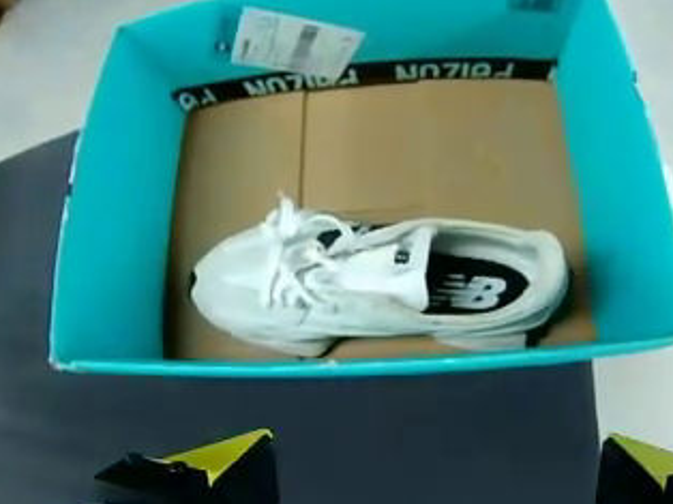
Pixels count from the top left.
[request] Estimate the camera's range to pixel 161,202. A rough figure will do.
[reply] Around 43 cm
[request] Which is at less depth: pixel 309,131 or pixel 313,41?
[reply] Pixel 313,41
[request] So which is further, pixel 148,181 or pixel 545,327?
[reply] Pixel 148,181
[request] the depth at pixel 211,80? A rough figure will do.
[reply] Around 43 cm
